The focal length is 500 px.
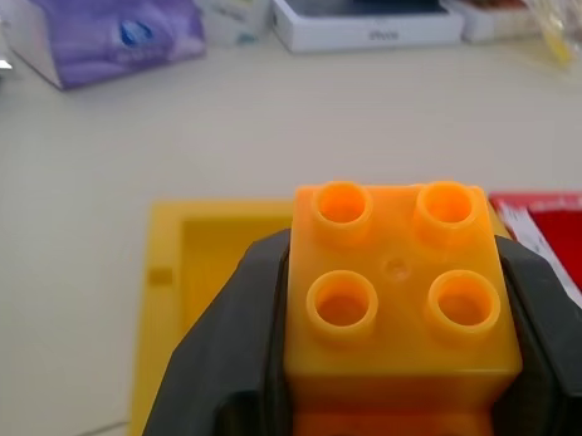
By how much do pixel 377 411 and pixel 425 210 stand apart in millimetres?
30

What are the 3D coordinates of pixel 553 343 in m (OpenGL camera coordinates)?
(0.033, -0.016, -0.060)

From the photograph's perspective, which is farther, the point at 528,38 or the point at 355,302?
the point at 528,38

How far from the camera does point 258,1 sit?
0.428 metres

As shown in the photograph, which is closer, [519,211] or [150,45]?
[519,211]

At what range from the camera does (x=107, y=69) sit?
0.368 m

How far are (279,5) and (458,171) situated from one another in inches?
9.44

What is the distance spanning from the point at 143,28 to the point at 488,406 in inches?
14.61

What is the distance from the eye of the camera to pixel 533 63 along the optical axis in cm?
45.3

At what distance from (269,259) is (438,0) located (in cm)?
49.0

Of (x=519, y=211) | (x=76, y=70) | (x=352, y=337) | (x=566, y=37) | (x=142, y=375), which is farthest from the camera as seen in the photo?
(x=566, y=37)

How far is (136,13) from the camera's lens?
0.367m

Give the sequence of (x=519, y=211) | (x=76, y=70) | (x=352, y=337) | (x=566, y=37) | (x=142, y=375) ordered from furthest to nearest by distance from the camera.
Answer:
(x=566, y=37) > (x=76, y=70) > (x=519, y=211) > (x=142, y=375) > (x=352, y=337)

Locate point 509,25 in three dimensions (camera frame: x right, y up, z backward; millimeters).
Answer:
(222, 196, -480)

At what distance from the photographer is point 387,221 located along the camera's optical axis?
7.7 cm

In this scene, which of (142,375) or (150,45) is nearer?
(142,375)

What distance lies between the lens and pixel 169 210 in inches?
6.45

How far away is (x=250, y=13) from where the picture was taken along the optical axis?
429 millimetres

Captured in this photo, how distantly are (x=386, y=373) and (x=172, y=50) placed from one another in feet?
1.236

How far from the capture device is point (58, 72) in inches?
13.87

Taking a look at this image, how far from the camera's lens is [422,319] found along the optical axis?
0.067 metres

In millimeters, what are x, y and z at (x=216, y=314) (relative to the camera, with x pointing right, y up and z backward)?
(-10, -13, -70)

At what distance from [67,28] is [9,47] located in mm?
97
